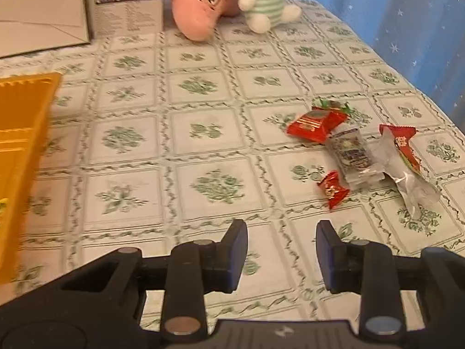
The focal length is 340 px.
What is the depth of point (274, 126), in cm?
42.6
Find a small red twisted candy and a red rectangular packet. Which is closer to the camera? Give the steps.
Small red twisted candy: pixel (332, 188), depth: about 34.3 cm
Red rectangular packet: pixel (315, 125), depth: about 39.7 cm
Comparison: 34.3 < 39.7
Answer: small red twisted candy
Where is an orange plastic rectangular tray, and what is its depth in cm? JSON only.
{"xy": [12, 97], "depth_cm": 32.7}
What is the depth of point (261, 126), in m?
0.422
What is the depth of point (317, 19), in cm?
70.8
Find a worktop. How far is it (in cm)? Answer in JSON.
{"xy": [210, 148], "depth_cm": 38.2}
